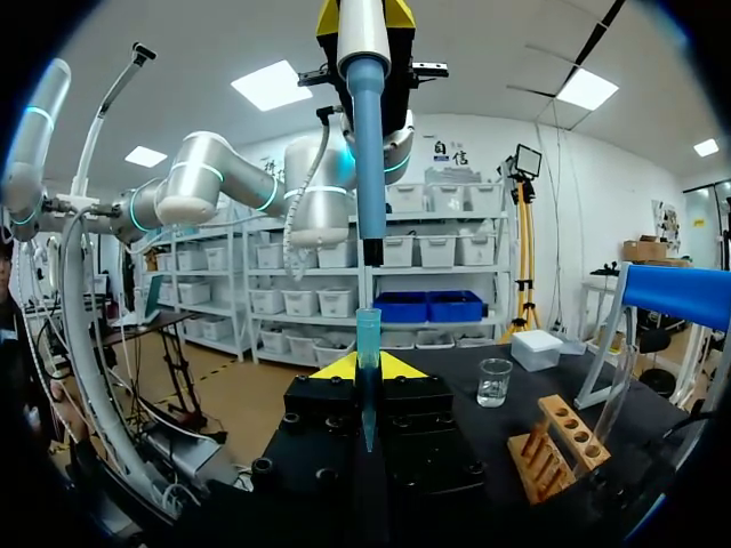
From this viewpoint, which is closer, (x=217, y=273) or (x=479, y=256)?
(x=479, y=256)

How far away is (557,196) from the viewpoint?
78.96 inches

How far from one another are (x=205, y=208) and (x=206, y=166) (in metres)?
0.083

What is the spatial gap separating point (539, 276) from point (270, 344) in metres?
2.860

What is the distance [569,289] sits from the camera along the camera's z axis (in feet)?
6.646

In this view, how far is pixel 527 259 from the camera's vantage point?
195.7 cm

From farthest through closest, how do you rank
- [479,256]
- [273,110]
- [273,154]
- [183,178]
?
[273,154]
[273,110]
[479,256]
[183,178]

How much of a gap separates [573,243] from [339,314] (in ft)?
8.673

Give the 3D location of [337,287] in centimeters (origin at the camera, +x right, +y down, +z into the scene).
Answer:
(-33.1, 19.8, 239.6)

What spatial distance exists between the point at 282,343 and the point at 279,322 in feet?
1.153

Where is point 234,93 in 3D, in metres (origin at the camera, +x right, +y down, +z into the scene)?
(-1.298, -1.666, 1.574)

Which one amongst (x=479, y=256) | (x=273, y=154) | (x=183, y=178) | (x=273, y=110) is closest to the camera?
(x=183, y=178)

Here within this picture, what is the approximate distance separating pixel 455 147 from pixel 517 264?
4.549 ft

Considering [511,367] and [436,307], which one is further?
[436,307]

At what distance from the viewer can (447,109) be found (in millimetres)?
2090

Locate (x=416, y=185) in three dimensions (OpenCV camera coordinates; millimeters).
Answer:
(352, -630, 1763)

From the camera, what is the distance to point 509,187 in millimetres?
1648

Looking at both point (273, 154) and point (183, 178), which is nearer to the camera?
point (183, 178)

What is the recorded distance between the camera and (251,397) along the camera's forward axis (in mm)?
1509

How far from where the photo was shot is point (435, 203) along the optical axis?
5.906 ft

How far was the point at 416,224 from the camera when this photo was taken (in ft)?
7.189

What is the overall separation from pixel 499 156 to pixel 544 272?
1316 millimetres

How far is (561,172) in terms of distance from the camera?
1.985 meters
